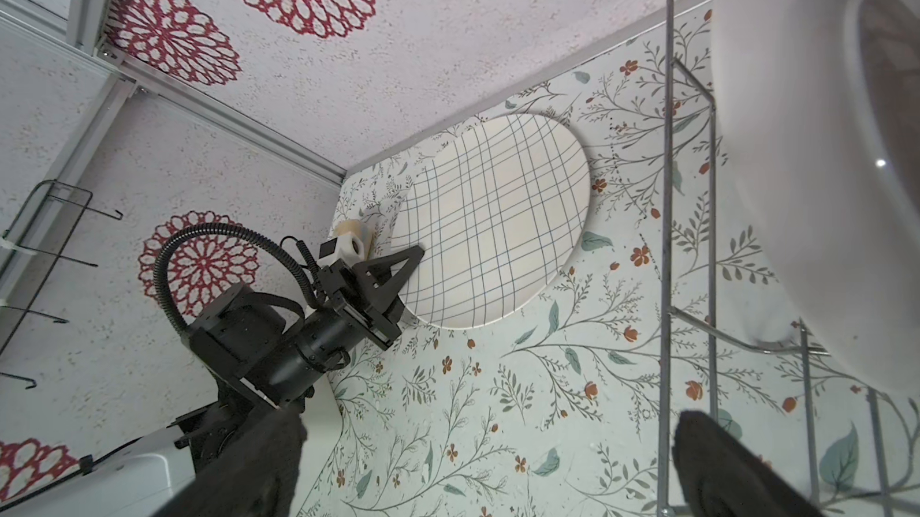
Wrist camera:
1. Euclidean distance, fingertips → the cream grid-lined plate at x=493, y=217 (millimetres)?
376 mm
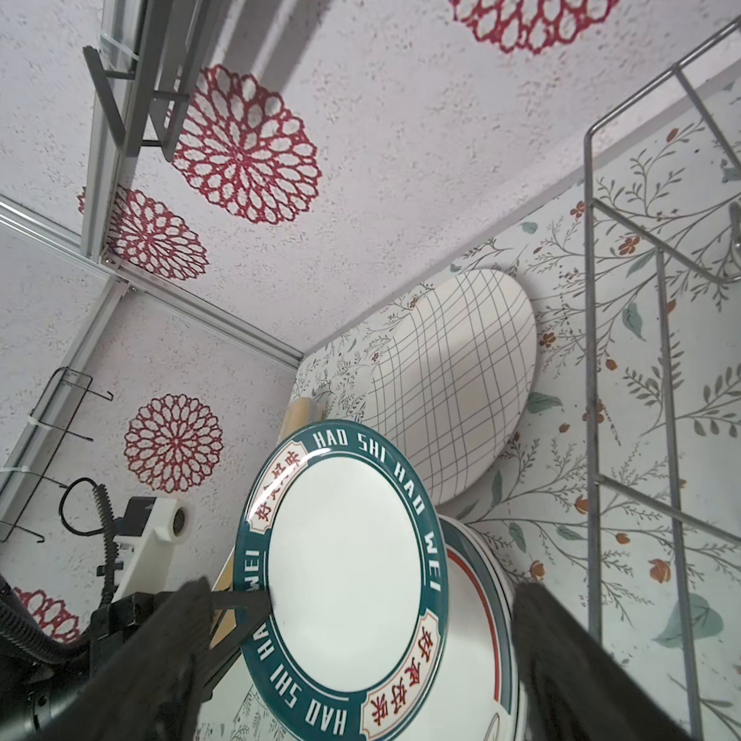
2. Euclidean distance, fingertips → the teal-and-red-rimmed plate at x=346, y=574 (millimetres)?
190 mm
